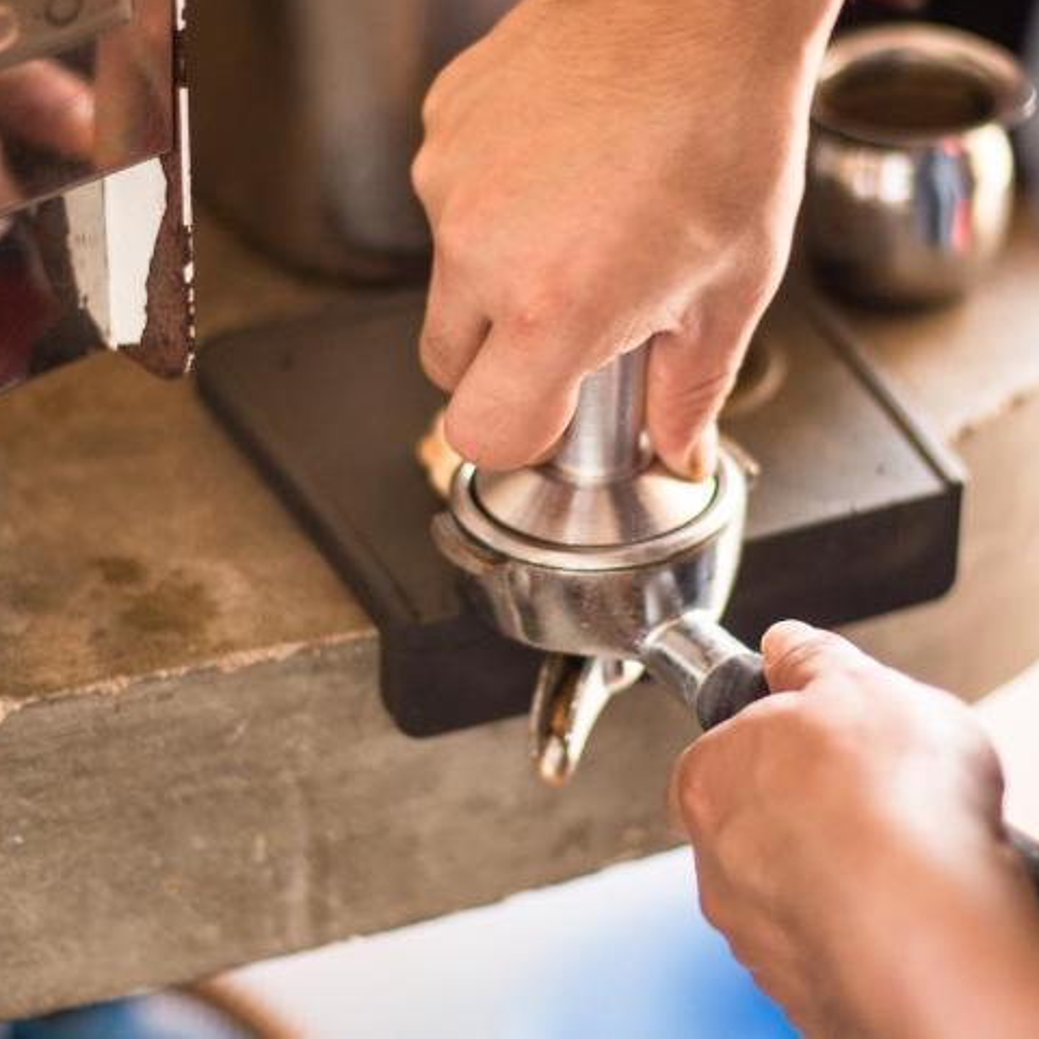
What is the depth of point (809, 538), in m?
1.09
